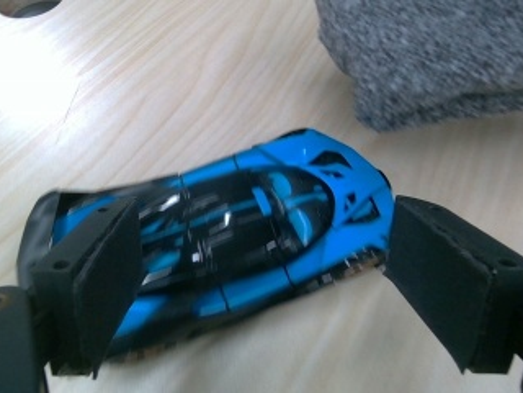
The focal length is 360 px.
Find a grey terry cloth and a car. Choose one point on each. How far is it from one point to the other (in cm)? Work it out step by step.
Grey terry cloth: at (443, 59), depth ~ 13.8 cm
Car: at (265, 223), depth ~ 13.0 cm
Gap in the image plane ~ 9.5 cm
Depth gap = 13.8 - 13.0 = 0.8 cm
Total distance = sqrt(gap in the image plane**2 + depth gap**2) = sqrt(9.5**2 + 0.8**2) = 9.5 cm
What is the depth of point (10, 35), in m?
0.232
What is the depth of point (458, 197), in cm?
17.0
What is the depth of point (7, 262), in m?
0.156
